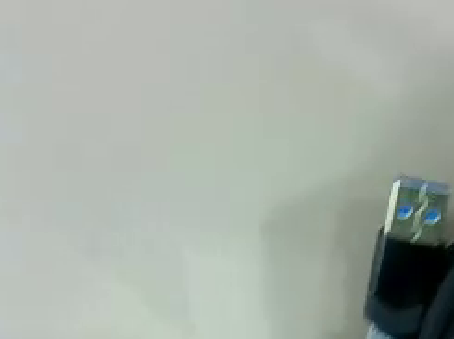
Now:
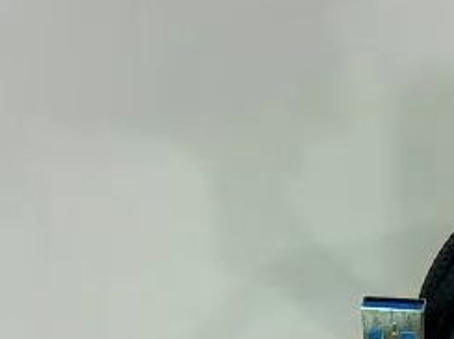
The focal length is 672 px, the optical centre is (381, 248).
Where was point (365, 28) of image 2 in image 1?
out of view
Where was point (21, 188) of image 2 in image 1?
out of view
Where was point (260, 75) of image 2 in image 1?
out of view
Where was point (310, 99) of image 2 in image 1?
out of view
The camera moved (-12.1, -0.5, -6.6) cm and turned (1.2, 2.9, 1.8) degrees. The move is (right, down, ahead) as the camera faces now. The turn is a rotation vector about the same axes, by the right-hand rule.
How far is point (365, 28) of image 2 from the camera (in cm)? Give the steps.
Match in image 1: out of view, so can't triangulate
Depth by eye ≈ 21.1 cm
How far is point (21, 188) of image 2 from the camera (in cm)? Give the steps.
Match in image 1: out of view, so can't triangulate
Depth by eye ≈ 23.2 cm
